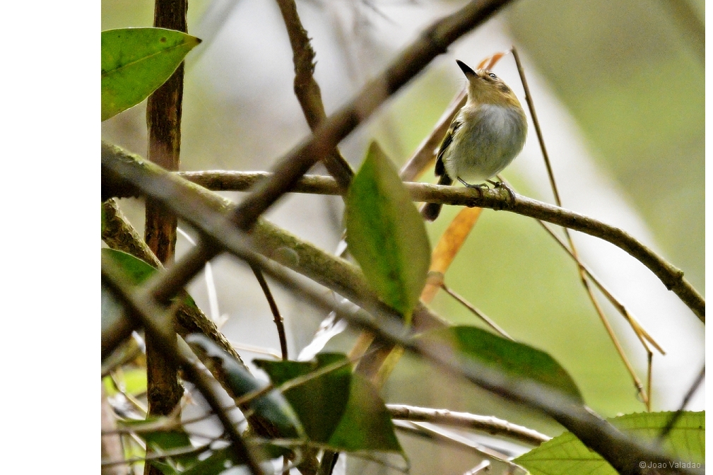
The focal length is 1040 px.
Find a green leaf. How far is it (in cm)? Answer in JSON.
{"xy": [386, 233], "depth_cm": 54.5}
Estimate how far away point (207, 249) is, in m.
0.490
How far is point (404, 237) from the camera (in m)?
0.545
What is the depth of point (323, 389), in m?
0.562
